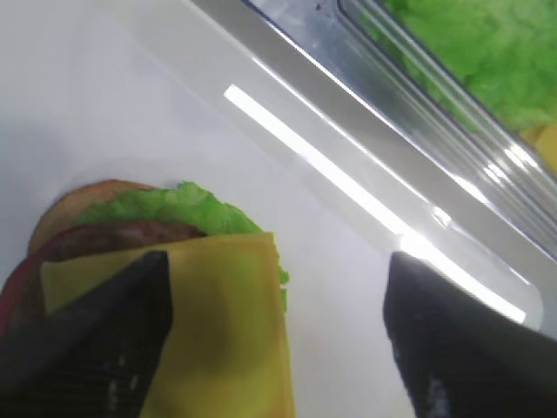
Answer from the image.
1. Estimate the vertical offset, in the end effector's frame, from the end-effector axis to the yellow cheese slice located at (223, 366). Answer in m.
Move the gripper 0.058 m down.
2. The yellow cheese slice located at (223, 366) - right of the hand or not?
Nope
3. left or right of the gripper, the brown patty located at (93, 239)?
I'm going with left.
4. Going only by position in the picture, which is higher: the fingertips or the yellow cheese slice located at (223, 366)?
The fingertips are higher in the picture.
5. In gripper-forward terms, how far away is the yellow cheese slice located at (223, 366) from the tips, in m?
Roughly 0.029 m ahead of the tips.
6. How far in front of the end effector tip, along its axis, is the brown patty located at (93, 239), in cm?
4.8 cm ahead.
